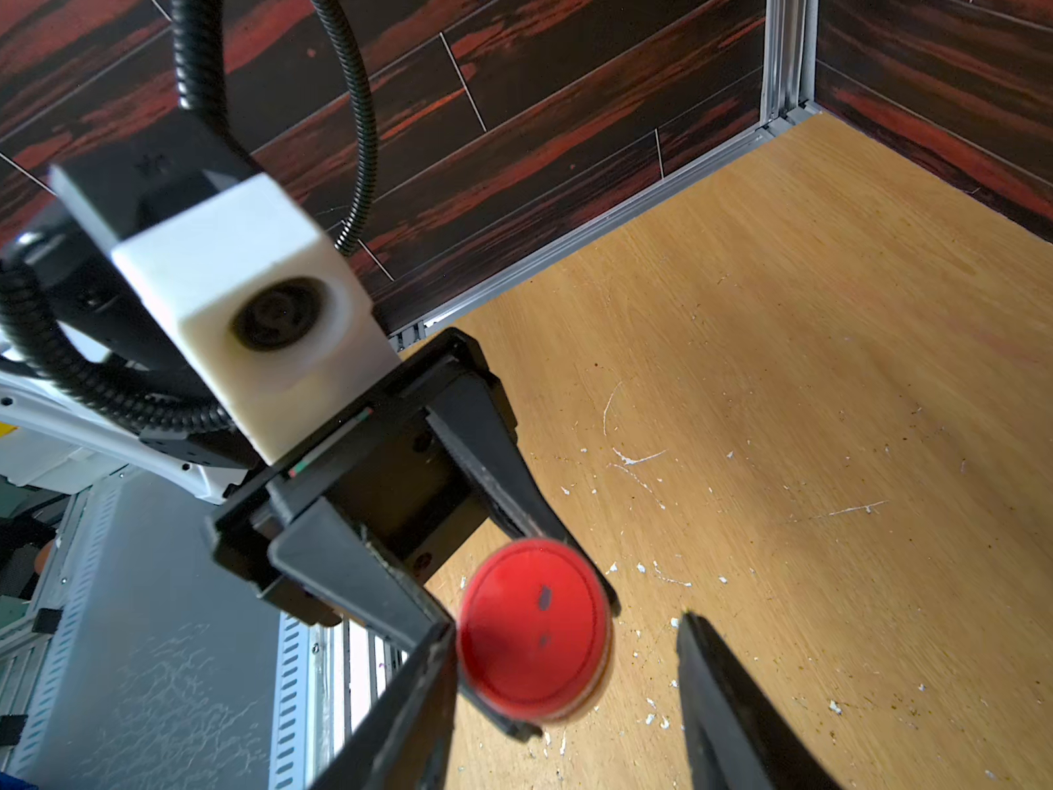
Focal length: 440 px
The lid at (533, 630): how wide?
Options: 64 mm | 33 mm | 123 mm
33 mm
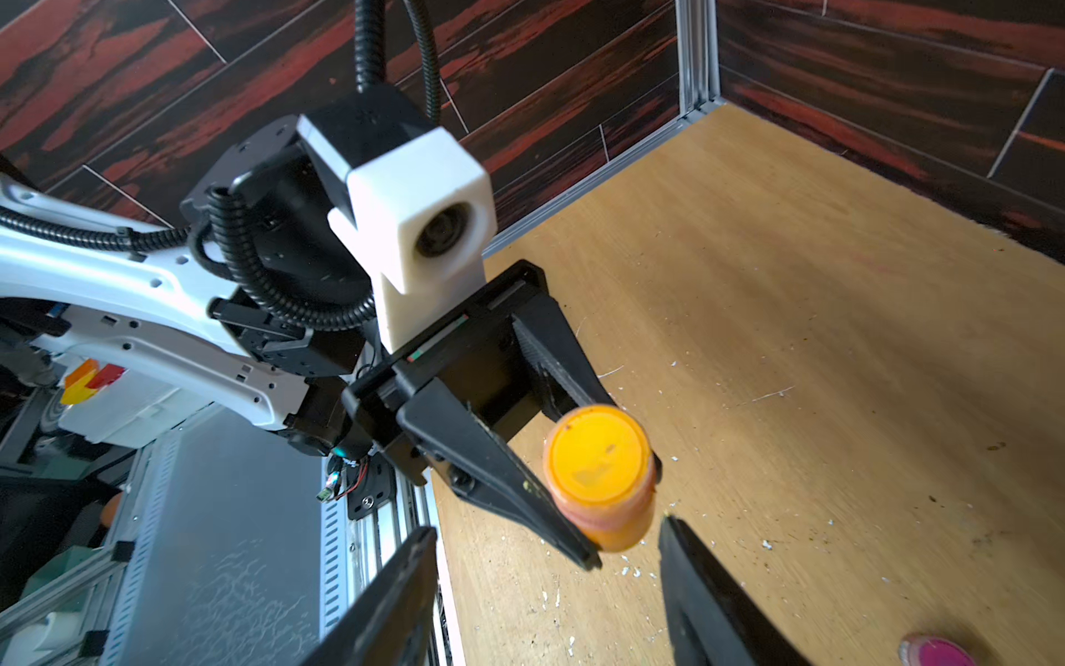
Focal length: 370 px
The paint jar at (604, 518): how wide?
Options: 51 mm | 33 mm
33 mm
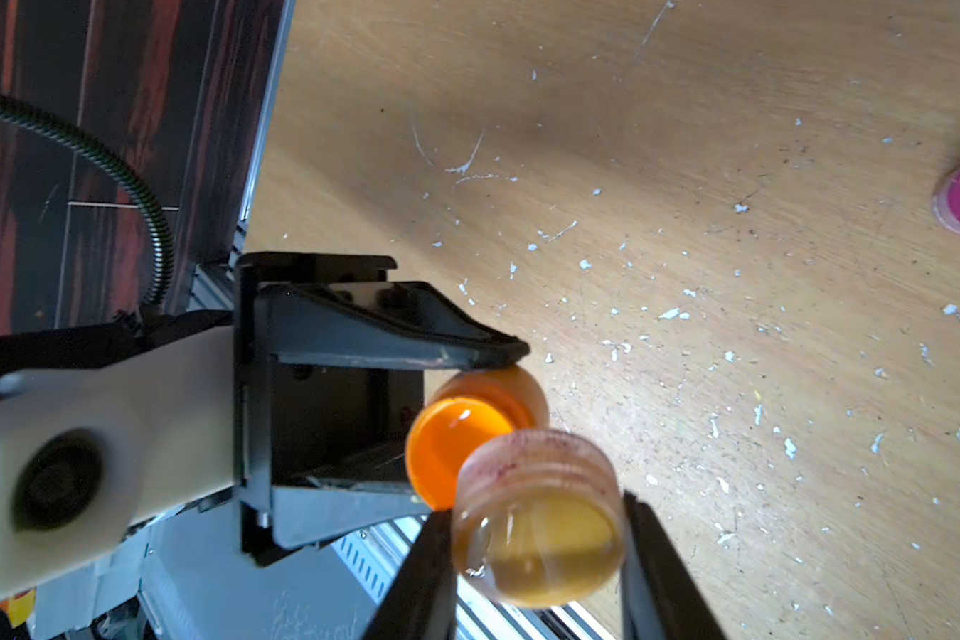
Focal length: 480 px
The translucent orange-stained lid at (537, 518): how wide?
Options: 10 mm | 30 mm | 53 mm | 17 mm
30 mm
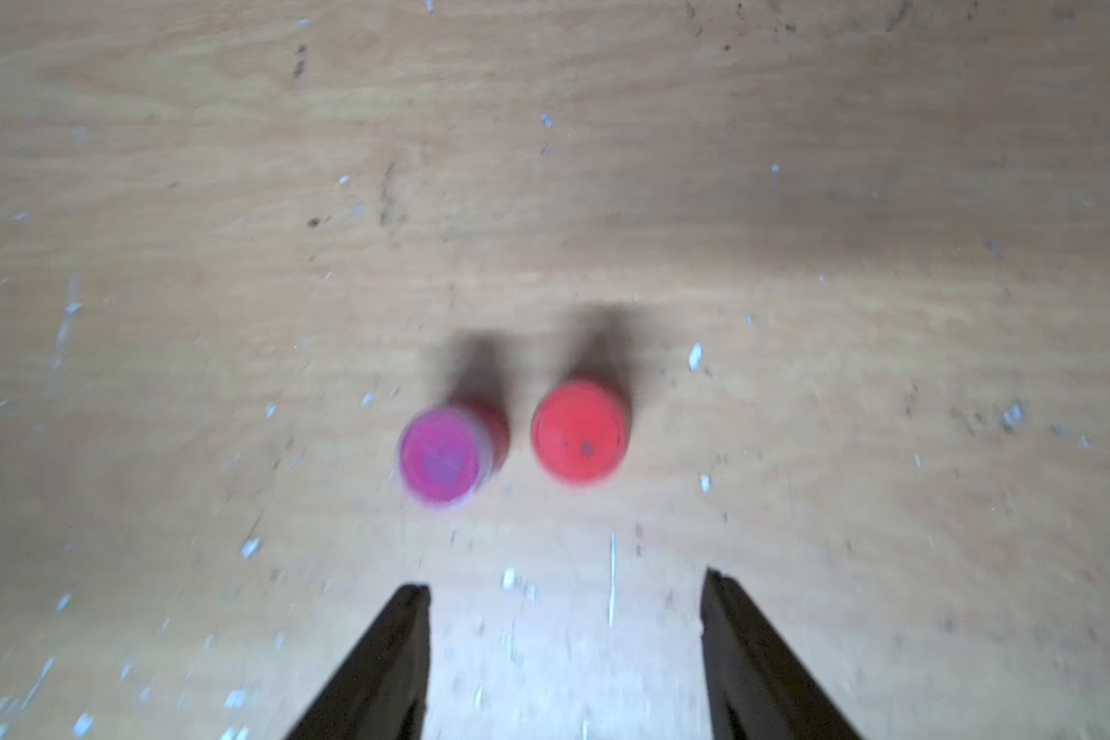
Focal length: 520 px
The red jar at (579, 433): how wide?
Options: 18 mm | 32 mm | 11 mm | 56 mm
32 mm
